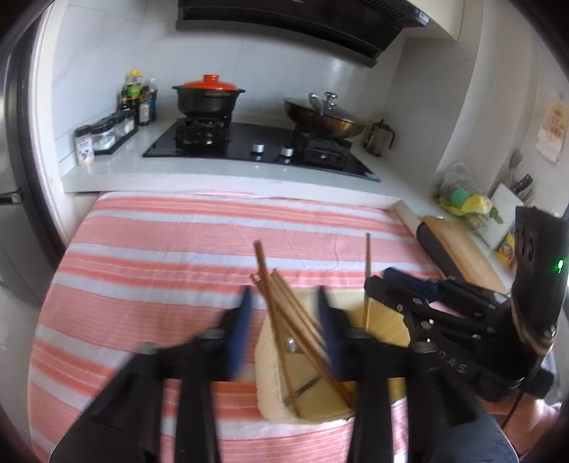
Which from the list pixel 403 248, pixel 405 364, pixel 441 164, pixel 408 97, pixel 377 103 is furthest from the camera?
pixel 377 103

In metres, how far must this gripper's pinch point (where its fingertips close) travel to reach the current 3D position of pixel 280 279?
0.06

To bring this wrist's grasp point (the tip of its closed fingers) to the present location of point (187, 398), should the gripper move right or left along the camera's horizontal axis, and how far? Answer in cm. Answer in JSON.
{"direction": "left", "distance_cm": 2.9}

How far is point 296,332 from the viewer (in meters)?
0.19

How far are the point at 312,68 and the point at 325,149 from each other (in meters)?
0.46

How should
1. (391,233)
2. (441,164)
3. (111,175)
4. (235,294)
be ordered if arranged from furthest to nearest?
(441,164) → (391,233) → (111,175) → (235,294)

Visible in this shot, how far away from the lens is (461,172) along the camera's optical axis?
63.0 cm

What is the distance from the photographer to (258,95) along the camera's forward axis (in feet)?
2.72

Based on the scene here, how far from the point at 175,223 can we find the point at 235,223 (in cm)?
12.4

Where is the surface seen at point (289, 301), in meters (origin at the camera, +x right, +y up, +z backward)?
(0.006, -0.058, -0.189)

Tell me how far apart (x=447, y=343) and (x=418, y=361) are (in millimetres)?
38

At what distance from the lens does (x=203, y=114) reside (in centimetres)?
58.3

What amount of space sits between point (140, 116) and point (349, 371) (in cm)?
99.1

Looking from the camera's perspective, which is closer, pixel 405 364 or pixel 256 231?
pixel 405 364

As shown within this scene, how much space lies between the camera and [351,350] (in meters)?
0.08

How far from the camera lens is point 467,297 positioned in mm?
124

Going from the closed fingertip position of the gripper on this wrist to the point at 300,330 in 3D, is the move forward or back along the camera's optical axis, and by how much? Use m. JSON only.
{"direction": "forward", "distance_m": 0.055}

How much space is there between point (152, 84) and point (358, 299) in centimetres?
101.8

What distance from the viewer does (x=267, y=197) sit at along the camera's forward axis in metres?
0.53

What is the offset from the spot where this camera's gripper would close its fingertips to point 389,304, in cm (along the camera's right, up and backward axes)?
(8.0, -1.7, -1.4)

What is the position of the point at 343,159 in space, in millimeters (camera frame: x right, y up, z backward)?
(219, 273, -736)

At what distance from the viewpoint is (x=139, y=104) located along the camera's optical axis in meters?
0.62

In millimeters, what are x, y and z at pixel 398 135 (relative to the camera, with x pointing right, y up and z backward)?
(549, 471, -857)

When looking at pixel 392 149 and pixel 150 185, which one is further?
pixel 392 149

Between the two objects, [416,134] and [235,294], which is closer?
[235,294]

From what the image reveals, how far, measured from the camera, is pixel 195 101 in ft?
1.76

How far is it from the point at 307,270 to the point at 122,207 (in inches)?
16.57
